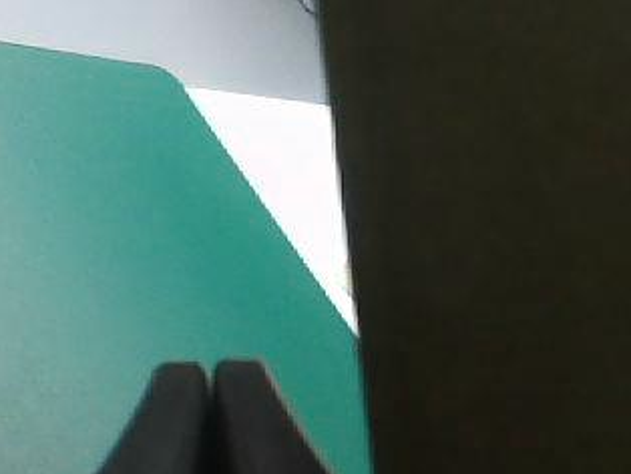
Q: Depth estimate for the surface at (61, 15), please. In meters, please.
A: roughly 2.74 m
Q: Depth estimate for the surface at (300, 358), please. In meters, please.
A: roughly 0.85 m
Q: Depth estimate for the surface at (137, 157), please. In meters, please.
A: roughly 0.86 m
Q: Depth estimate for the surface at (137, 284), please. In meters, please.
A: roughly 0.74 m
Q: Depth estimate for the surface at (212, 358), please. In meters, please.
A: roughly 0.75 m
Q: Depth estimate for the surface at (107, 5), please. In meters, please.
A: roughly 3.01 m
